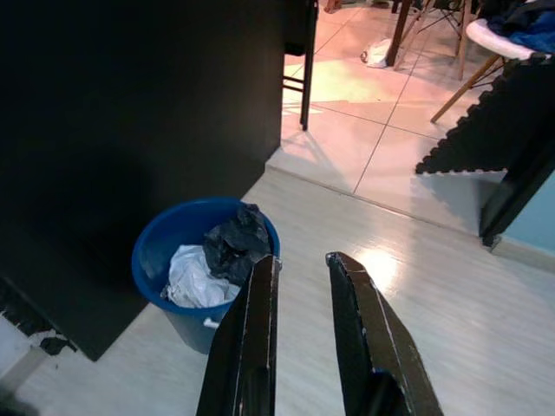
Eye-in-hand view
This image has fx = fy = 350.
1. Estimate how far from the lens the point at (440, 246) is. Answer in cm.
Around 110.1 centimeters.
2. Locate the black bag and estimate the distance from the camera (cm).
(233, 243), 80.5 centimeters
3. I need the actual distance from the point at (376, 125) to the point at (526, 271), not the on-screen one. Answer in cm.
Around 80.2 centimeters.
